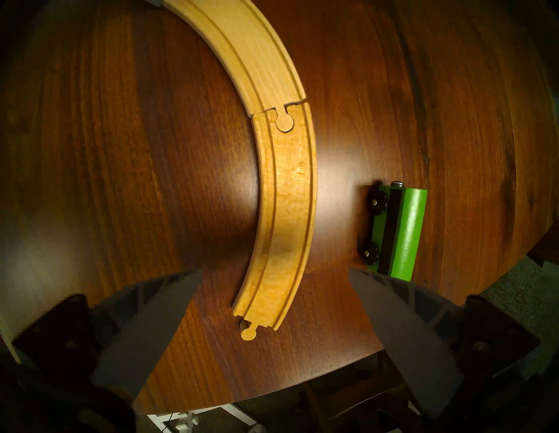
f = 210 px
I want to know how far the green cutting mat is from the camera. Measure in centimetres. Not in frame.
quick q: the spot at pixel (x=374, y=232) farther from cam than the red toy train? Red toy train not visible.
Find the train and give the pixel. (x=396, y=230)
